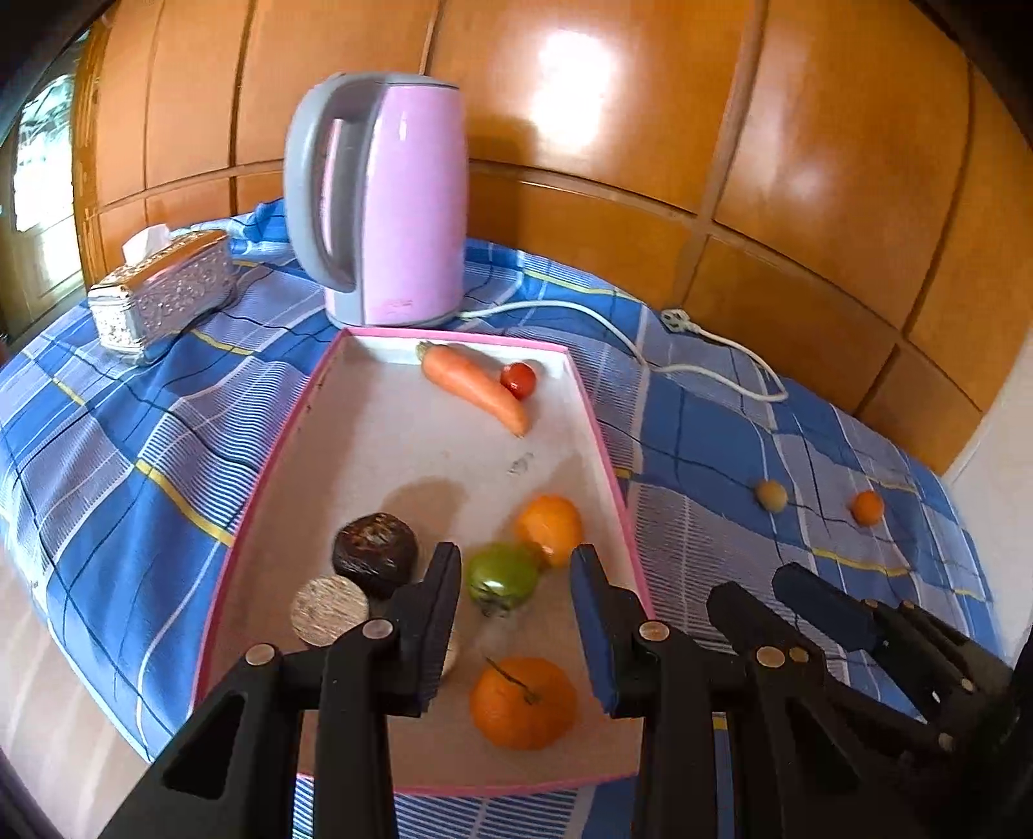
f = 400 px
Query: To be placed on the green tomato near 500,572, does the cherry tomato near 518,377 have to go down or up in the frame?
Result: Down
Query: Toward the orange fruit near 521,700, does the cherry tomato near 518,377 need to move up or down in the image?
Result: Down
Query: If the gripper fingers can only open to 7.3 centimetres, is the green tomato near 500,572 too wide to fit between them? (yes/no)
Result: No
